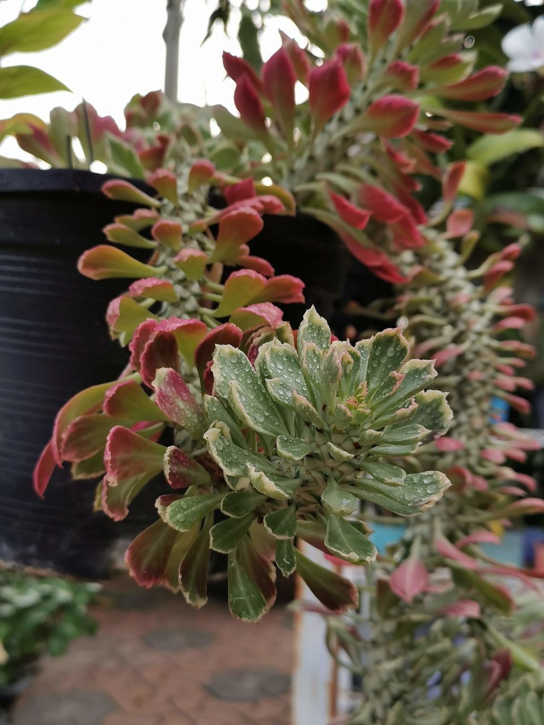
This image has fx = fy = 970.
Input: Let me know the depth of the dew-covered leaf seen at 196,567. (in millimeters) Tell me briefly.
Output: Around 341 millimetres.
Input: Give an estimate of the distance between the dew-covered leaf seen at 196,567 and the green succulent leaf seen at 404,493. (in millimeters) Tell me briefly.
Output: Estimated: 84 millimetres.
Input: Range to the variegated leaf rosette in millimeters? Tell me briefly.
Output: 316 millimetres or so.
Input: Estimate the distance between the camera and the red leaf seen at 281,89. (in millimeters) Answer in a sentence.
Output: The depth is 508 millimetres.
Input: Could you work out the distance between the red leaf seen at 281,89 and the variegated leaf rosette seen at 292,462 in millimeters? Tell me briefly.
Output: roughly 260 millimetres
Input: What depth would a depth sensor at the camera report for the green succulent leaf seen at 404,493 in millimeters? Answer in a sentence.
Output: I'd say 302 millimetres.
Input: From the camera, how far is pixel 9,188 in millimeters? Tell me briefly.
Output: Close to 500 millimetres.
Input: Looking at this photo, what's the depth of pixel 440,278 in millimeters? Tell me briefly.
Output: Estimated at 592 millimetres.
